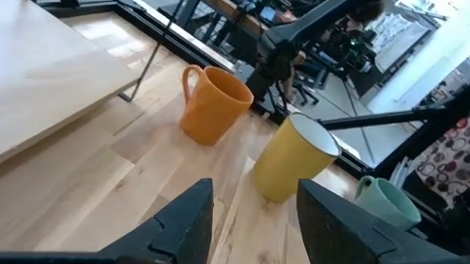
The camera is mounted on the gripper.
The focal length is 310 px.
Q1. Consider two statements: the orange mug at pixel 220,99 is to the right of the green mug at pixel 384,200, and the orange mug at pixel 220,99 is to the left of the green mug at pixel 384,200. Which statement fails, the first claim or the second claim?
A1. the first claim

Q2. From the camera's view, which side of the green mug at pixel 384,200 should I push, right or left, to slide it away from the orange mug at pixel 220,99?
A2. left

